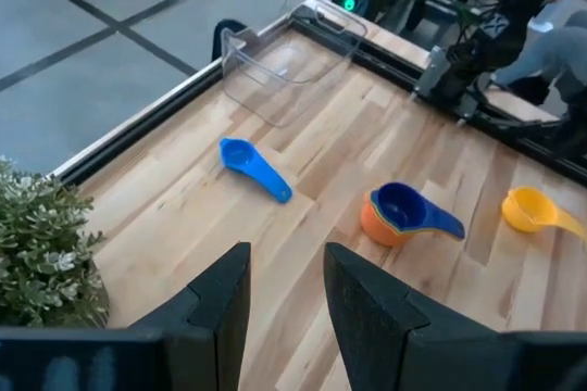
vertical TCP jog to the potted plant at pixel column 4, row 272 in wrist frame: down by 61 mm
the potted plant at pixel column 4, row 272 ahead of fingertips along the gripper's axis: 91 mm
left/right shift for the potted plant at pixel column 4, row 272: left by 169 mm
